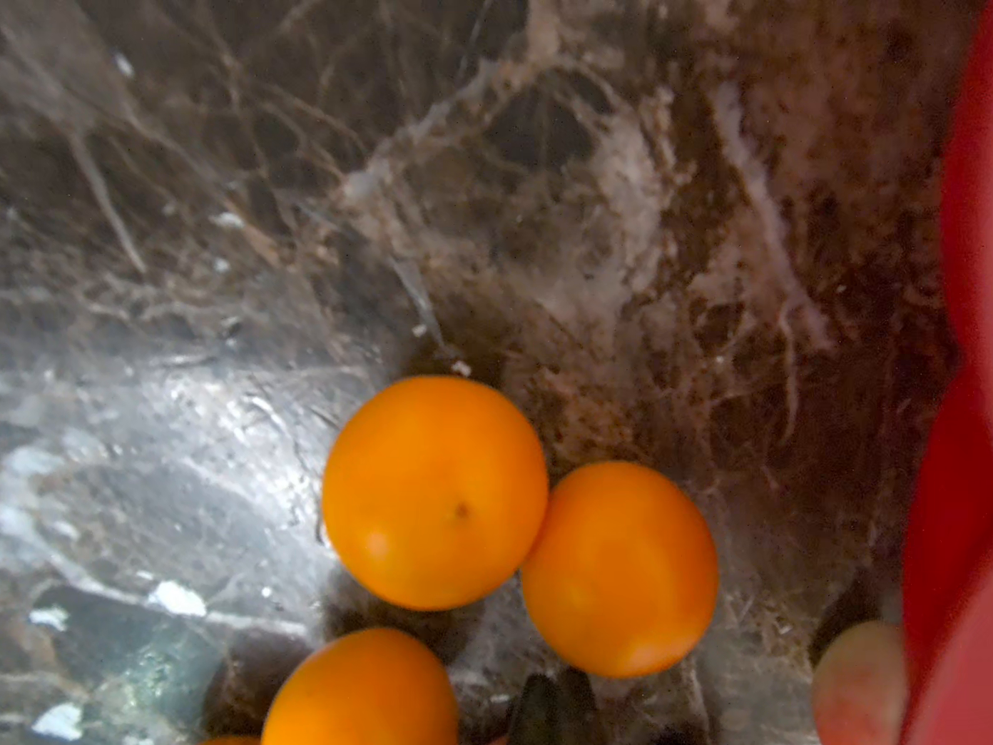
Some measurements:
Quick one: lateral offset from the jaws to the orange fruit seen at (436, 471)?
left 0.6 in
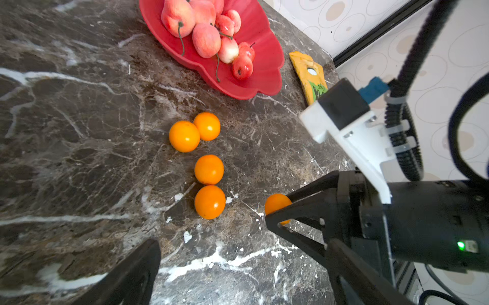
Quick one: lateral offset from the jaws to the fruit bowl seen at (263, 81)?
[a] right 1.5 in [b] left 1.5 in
a
